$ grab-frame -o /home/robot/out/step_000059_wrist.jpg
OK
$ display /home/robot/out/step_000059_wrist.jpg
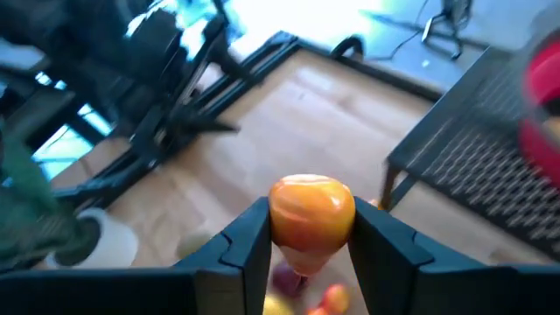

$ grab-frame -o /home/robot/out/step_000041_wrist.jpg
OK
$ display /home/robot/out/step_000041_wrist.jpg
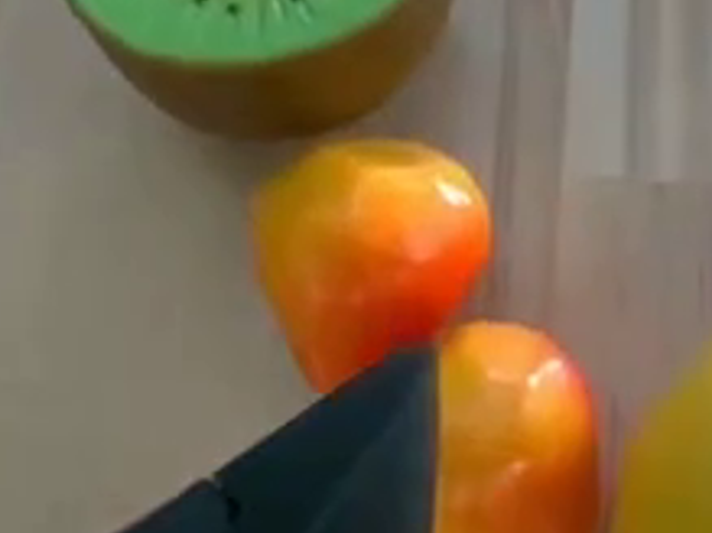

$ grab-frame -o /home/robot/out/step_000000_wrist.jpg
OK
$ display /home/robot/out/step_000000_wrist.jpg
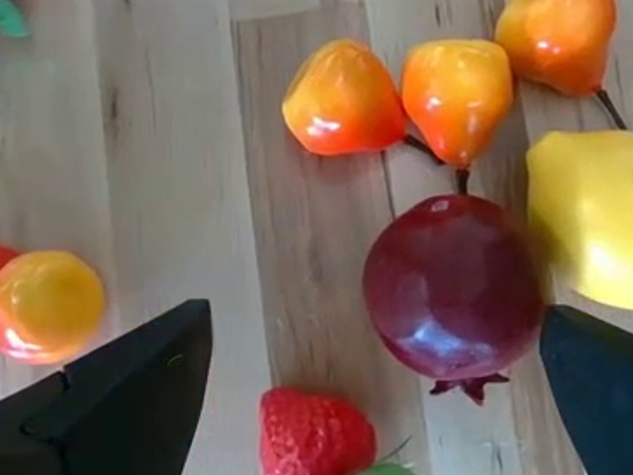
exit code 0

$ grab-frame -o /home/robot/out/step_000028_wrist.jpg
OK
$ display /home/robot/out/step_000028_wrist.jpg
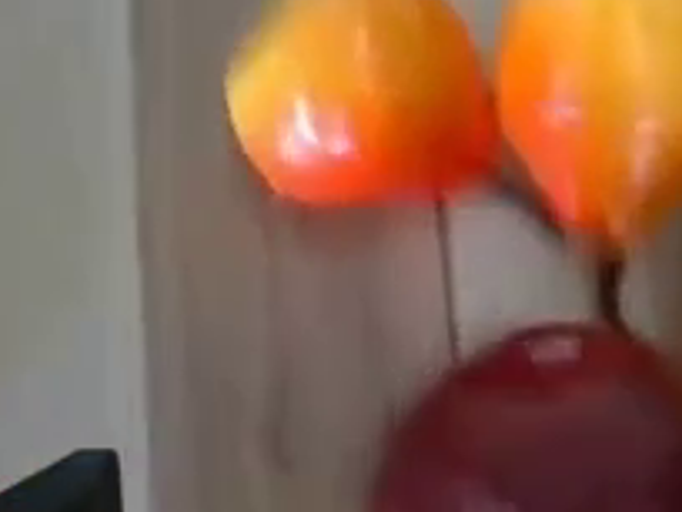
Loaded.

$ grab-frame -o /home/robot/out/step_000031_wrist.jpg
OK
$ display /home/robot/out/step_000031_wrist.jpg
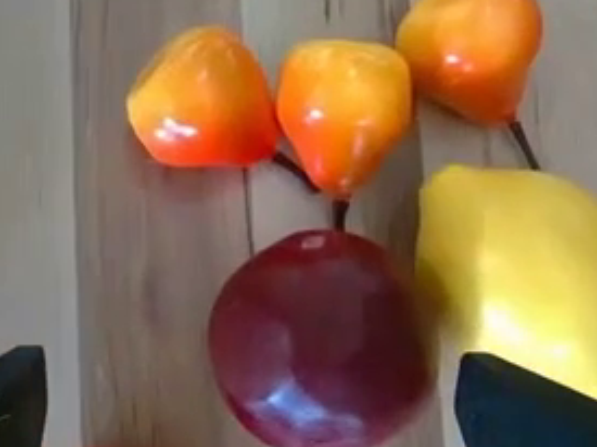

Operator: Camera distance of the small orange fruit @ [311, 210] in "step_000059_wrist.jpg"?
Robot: 8.6 cm
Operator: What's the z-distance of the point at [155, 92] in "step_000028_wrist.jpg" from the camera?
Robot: 15.7 cm
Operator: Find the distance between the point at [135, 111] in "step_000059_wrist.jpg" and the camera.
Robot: 45.9 cm
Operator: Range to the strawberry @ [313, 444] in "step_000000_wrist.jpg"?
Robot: 14.5 cm
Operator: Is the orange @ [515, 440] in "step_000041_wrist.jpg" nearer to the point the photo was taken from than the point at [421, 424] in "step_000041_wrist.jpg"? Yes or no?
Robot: No
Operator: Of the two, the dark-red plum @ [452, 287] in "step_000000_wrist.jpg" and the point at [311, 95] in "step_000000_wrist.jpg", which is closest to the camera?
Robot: The dark-red plum @ [452, 287] in "step_000000_wrist.jpg"
